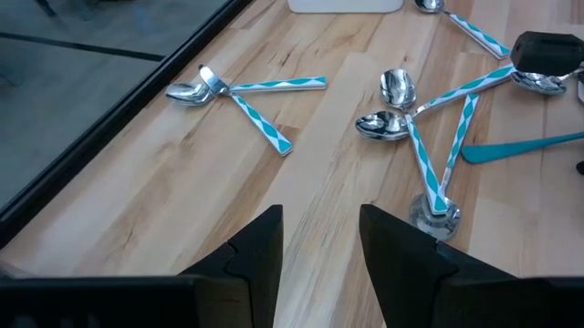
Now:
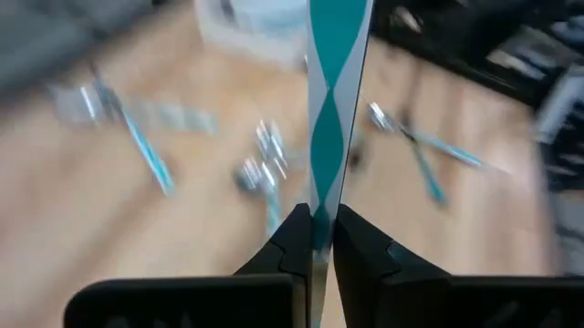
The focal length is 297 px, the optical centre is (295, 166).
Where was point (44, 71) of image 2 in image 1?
[161, 74]
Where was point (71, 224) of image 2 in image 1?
[201, 202]
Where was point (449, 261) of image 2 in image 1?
out of view
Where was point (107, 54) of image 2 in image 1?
[209, 48]
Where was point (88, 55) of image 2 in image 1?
[193, 53]
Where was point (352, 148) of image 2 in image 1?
hidden
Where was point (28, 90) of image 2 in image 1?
[152, 93]
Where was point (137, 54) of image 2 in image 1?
[234, 41]
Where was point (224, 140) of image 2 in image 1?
[338, 96]
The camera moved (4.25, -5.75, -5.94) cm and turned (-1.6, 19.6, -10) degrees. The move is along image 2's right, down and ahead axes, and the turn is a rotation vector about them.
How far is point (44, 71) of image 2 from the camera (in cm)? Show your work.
Same point in image 1: (161, 74)
Lens distortion: small
Corrected for the turn = (161, 74) rotated by (1.6, -19.6, 10) degrees = (34, 2)
Parallax in y = 2 - 71 = -69 px
Pixels from centre = 2 - 166 = -164 px
Depth = (focal length * move down - pixels from centre * move ahead) / parallax = (297 * (-5.75) - (-164) * (-5.94)) / (-69) = (-1707.75 - 974.16) / (-69) = -2681.91 / (-69) = 38.9 cm
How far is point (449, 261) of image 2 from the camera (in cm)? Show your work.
Same point in image 1: out of view, so can't triangulate
Depth ≈ 37.1 cm
